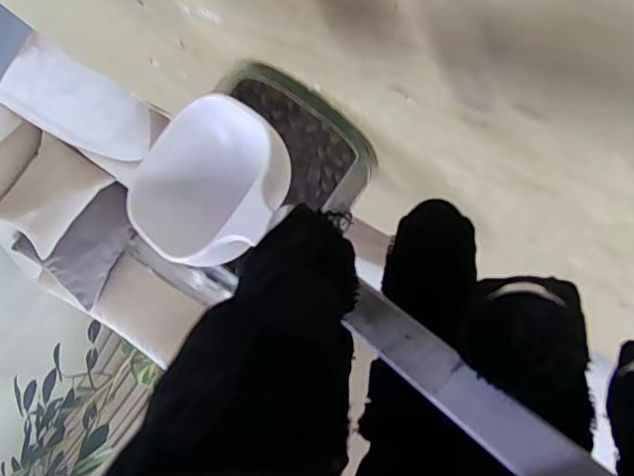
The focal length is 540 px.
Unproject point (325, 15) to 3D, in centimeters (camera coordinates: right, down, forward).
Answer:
(0.5, -9.4, 23.4)

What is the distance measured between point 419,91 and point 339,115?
4.10 inches

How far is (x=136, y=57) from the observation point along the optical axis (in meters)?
0.607

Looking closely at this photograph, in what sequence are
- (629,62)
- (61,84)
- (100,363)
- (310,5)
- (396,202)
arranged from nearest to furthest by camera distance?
1. (629,62)
2. (310,5)
3. (396,202)
4. (100,363)
5. (61,84)

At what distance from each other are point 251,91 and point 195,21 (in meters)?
0.065

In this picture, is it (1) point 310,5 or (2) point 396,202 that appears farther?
(2) point 396,202

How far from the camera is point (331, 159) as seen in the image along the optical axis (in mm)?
339

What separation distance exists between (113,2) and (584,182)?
392 millimetres

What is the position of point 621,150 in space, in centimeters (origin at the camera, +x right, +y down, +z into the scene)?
(10.6, -3.1, 17.4)

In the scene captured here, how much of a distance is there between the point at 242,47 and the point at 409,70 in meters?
0.150

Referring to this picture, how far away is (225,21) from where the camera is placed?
0.325m

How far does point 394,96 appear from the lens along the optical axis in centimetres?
26.3

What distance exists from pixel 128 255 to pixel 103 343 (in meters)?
0.142

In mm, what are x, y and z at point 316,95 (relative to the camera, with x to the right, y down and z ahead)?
(1, -85, 333)

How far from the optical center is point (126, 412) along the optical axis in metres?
0.826

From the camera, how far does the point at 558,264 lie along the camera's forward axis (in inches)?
13.27

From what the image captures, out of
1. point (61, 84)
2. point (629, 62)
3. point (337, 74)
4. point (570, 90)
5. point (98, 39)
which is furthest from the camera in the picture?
point (61, 84)

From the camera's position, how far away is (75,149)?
1071mm

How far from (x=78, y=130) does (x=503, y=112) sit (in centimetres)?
101.2

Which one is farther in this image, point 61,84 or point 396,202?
point 61,84

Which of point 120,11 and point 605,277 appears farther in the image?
point 120,11

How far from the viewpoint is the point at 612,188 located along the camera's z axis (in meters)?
0.200

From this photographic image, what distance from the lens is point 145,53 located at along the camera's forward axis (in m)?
0.563
